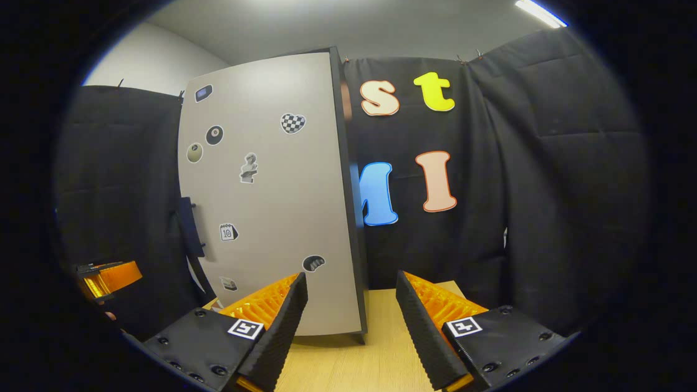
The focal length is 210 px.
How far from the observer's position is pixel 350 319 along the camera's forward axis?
0.38 m

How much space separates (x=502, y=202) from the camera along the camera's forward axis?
671 mm

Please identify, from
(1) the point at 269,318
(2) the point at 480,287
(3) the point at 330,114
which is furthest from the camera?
(2) the point at 480,287

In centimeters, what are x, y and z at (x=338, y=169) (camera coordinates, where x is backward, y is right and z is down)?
(-33.9, -1.7, -5.2)

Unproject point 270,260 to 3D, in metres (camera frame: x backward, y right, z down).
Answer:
(-0.362, -0.156, 0.149)

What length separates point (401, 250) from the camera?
0.83 m

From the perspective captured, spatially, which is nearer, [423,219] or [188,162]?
[188,162]

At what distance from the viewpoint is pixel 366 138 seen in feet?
2.69

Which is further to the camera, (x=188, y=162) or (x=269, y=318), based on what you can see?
(x=188, y=162)

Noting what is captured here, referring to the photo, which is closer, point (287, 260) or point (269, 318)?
point (269, 318)

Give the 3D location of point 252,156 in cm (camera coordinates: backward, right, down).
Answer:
(-33.8, -18.0, -8.4)

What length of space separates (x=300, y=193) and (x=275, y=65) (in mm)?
316

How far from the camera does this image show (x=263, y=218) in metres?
0.35

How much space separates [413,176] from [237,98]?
72.7cm

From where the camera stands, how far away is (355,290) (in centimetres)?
36.8

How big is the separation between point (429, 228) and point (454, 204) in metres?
0.17

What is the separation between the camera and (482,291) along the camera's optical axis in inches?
27.95

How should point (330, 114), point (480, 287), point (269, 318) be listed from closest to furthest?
point (269, 318), point (330, 114), point (480, 287)

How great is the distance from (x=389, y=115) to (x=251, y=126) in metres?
0.67

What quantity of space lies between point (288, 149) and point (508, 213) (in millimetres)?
849

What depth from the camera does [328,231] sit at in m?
0.35

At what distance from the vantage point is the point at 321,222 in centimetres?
35.2

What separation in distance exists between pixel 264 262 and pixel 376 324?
512mm
